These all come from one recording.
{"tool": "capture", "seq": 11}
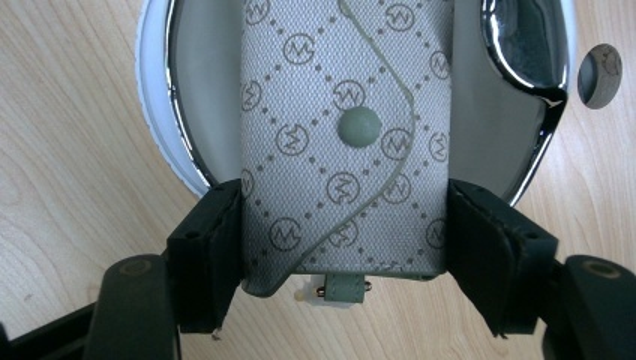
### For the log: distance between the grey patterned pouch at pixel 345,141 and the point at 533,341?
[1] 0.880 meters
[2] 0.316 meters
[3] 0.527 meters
[2] 0.316 meters

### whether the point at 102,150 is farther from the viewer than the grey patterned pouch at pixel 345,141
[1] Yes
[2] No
[1] Yes

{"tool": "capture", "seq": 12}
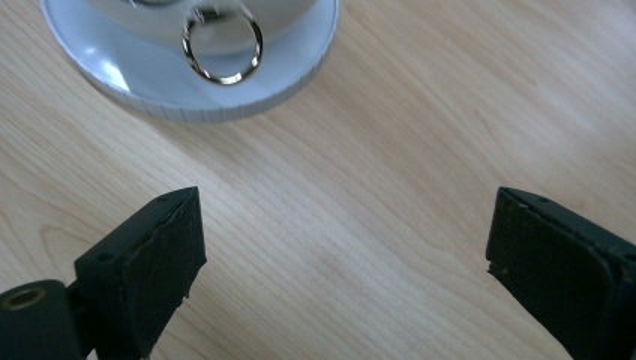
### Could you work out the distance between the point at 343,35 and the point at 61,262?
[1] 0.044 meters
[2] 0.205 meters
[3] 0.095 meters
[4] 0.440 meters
[2] 0.205 meters

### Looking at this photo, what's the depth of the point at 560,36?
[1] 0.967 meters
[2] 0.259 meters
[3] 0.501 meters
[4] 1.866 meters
[2] 0.259 meters

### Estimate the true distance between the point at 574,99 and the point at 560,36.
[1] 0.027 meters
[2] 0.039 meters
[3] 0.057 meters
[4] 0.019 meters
[3] 0.057 meters

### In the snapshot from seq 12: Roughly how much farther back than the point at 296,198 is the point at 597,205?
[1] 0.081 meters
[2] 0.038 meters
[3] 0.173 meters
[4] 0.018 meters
[2] 0.038 meters

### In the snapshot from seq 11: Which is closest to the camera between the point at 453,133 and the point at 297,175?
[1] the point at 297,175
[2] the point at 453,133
[1] the point at 297,175

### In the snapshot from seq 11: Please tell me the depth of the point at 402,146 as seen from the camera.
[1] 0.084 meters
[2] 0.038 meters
[1] 0.084 meters

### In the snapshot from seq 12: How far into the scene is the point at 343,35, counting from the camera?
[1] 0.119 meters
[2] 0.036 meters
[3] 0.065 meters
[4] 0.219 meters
[4] 0.219 meters

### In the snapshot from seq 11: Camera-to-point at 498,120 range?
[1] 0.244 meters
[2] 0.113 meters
[2] 0.113 meters

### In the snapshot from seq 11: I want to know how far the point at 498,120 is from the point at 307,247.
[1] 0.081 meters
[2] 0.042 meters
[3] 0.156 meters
[1] 0.081 meters

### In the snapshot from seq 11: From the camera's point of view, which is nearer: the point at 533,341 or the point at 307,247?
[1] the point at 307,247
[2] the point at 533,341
[1] the point at 307,247

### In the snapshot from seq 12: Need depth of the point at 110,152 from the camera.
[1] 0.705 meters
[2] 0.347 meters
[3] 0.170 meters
[3] 0.170 meters

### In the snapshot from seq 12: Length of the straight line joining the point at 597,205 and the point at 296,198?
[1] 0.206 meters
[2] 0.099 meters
[1] 0.206 meters

